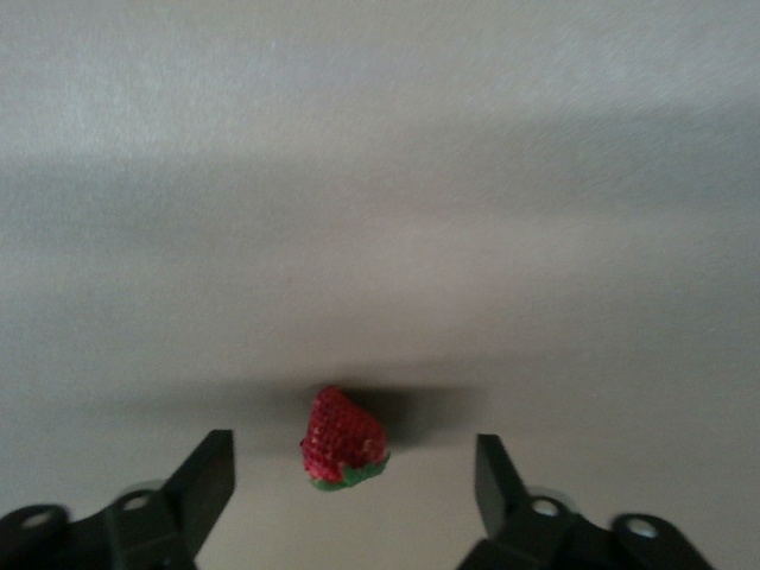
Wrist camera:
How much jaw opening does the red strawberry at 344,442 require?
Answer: The red strawberry at 344,442: about 3.0 cm.
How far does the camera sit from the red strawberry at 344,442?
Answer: I'd estimate 16.1 cm.
